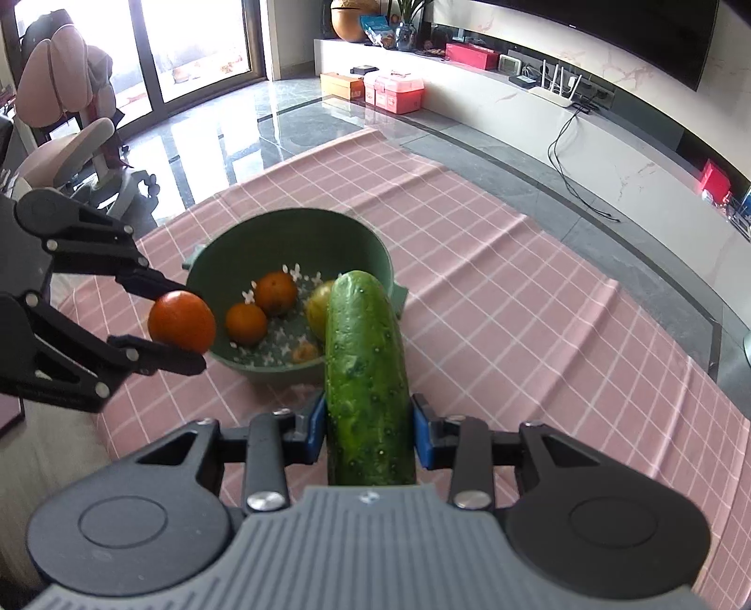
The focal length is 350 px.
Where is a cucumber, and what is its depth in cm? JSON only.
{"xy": [367, 375], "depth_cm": 13.1}
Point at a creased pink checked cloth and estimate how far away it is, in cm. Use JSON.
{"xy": [540, 305], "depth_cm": 39.9}
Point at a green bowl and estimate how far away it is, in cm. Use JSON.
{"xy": [366, 248], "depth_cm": 35.5}
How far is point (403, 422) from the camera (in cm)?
12.6
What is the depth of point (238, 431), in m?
0.095
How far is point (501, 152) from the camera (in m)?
1.430
